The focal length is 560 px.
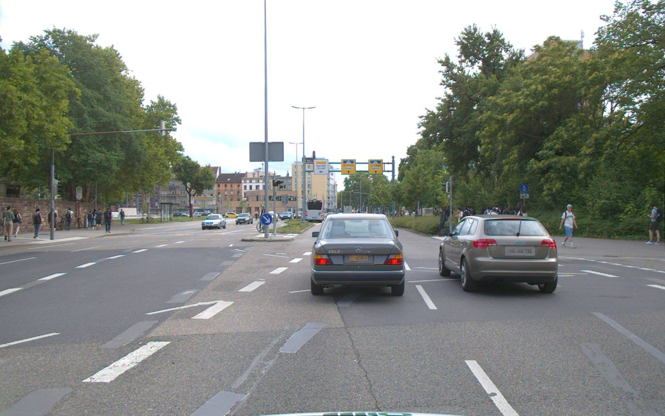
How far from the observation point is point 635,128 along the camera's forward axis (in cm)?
3836

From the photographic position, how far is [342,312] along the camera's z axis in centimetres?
847

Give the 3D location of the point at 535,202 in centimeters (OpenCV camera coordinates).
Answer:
(1360, -16, 3851)

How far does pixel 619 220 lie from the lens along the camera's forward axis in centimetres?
2903

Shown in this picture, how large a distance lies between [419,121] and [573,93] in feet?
69.7

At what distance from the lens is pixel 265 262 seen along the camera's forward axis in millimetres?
16020

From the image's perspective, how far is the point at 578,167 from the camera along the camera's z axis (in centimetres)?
3243

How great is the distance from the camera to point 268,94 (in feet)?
93.9

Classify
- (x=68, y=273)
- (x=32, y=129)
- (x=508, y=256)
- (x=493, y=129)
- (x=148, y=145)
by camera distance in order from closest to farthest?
(x=508, y=256)
(x=68, y=273)
(x=32, y=129)
(x=493, y=129)
(x=148, y=145)

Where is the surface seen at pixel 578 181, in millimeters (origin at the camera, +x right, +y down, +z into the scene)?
(14115, -1271, 32868)

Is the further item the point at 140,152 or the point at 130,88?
the point at 130,88

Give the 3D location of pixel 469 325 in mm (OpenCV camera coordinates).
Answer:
(1752, 1537, 7461)

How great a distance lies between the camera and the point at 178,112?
62261 millimetres

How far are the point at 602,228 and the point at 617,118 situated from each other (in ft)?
23.7

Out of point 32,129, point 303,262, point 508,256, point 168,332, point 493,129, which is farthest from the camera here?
point 493,129

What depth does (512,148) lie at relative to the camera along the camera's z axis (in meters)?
38.1

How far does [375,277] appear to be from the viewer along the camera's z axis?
886 centimetres

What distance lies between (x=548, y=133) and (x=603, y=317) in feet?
112

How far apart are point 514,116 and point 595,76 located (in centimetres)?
504

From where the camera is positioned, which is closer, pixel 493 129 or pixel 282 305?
pixel 282 305

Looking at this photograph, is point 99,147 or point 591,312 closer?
point 591,312

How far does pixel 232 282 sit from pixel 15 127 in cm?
1603

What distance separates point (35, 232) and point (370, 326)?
35.9 metres
